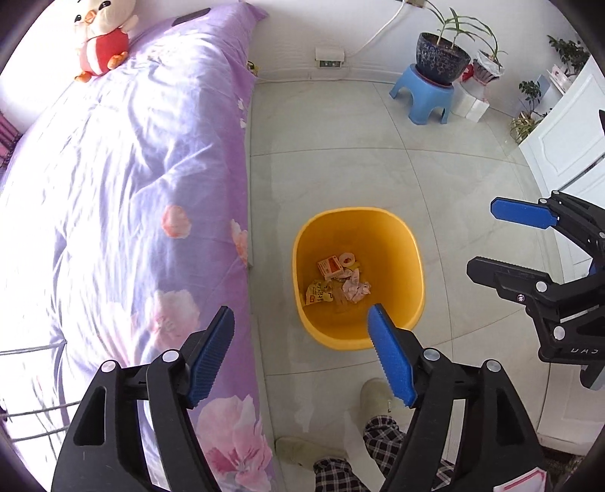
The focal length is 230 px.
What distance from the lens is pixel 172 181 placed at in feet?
0.879

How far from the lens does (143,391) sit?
57 mm

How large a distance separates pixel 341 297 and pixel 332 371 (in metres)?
0.280

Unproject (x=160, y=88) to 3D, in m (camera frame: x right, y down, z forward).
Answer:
(-0.292, -0.332, 0.330)

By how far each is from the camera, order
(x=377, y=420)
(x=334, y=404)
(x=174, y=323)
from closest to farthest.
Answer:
1. (x=174, y=323)
2. (x=377, y=420)
3. (x=334, y=404)

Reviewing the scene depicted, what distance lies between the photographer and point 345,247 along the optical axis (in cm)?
53.2

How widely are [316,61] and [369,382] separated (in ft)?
4.538

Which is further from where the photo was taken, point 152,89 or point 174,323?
point 152,89

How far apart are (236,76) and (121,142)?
292 mm

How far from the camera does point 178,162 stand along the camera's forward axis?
11.40 inches

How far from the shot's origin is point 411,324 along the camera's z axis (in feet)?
1.040

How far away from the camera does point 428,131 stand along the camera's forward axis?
0.902m

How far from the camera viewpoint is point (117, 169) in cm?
27.6

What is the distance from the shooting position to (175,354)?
70 millimetres

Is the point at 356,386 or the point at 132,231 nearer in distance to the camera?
the point at 132,231

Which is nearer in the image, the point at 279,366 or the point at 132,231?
the point at 132,231

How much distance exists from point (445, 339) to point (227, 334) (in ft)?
2.686

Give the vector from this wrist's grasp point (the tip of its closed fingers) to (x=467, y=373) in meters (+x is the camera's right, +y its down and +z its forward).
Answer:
(0.064, 0.013, -0.068)

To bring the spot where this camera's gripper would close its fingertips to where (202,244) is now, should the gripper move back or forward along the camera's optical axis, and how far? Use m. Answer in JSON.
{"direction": "forward", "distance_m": 0.140}

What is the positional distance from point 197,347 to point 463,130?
1436mm

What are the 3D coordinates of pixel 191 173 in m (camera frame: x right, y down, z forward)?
(-0.151, -0.102, 0.281)

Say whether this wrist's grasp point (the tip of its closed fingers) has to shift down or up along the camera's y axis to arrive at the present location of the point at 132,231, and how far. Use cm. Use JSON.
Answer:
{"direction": "up", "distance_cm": 5.8}

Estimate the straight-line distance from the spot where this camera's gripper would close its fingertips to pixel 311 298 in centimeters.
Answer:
39.5

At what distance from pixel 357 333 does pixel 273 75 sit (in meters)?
1.209

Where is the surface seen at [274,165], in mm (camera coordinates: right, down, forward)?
(-99, -310, 831)

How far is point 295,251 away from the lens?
1.138 feet

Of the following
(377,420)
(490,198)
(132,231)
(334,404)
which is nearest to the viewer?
(132,231)
